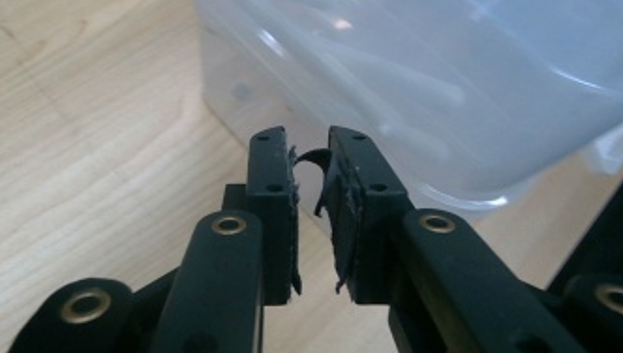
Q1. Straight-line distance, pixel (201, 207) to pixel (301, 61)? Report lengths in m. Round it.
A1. 0.12 m

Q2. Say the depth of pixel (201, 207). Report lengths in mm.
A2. 249 mm

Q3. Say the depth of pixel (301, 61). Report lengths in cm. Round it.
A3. 18 cm

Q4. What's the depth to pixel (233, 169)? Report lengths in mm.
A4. 263 mm

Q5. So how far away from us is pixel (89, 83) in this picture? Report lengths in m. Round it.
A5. 0.26 m

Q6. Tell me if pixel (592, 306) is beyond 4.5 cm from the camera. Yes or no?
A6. yes

